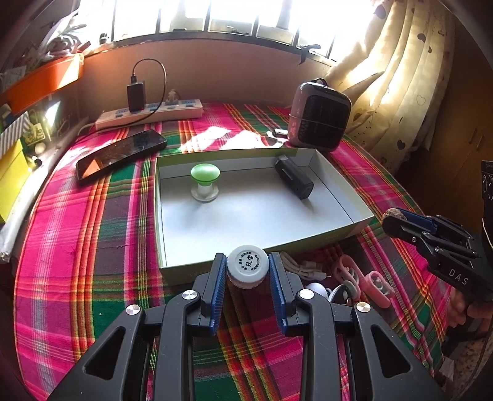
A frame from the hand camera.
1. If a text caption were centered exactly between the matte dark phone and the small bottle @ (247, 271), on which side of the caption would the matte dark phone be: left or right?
Left
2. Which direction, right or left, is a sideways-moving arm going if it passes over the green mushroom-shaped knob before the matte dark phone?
Left
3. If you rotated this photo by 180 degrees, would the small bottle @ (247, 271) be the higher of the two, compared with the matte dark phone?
Yes
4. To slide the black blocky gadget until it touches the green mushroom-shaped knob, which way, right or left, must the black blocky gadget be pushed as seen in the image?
Left
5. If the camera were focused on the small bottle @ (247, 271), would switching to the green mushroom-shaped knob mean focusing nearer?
No
